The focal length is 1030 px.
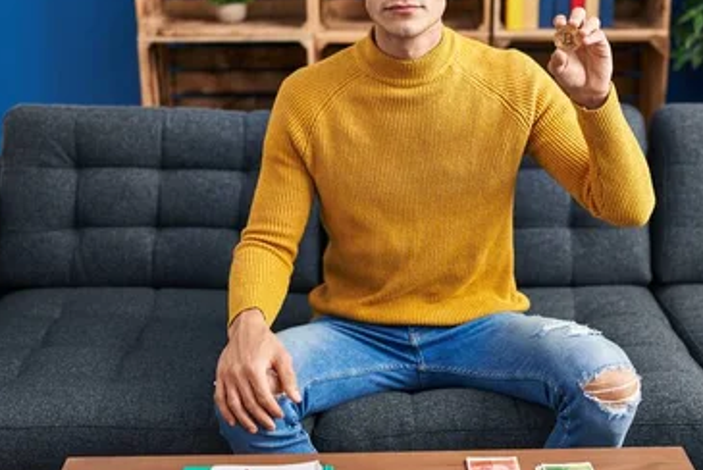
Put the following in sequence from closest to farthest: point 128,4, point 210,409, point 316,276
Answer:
point 210,409 < point 316,276 < point 128,4

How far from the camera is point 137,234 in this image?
216 cm

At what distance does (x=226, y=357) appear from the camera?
1.50 metres

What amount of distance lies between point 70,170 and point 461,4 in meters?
1.66

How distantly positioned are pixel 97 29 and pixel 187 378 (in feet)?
6.79

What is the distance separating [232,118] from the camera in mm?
2178

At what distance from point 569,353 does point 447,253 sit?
27cm

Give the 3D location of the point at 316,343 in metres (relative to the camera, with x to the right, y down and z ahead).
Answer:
(-0.05, 0.17, 1.67)

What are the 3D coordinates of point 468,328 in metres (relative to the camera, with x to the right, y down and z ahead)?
(0.20, 0.15, 1.71)

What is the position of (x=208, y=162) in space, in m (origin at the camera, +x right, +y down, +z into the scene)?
(-0.30, -0.15, 2.16)

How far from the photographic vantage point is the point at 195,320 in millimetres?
2008

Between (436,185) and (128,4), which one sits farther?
(128,4)

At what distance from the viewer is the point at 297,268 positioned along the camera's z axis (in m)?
2.11

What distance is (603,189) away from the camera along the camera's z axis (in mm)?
1619

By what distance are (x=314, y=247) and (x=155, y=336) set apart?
38 cm

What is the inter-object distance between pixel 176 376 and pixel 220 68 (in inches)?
75.2

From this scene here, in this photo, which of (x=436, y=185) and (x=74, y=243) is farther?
(x=74, y=243)

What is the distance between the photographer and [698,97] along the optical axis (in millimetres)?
3442

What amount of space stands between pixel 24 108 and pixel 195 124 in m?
0.37

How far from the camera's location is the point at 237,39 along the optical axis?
3.08m

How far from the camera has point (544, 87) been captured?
171 centimetres

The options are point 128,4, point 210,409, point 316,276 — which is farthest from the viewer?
point 128,4

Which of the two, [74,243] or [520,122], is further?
[74,243]
